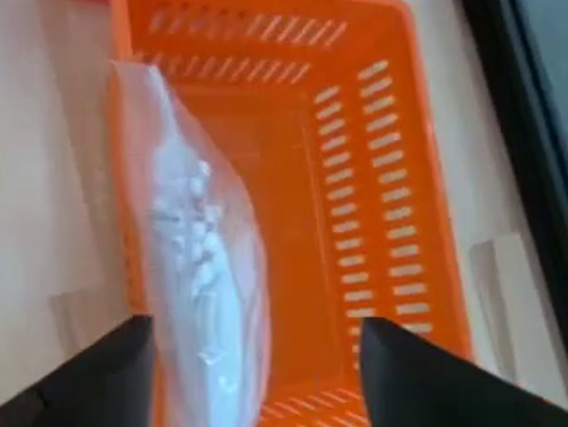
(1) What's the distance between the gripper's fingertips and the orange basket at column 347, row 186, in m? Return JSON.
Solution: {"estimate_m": 0.143}
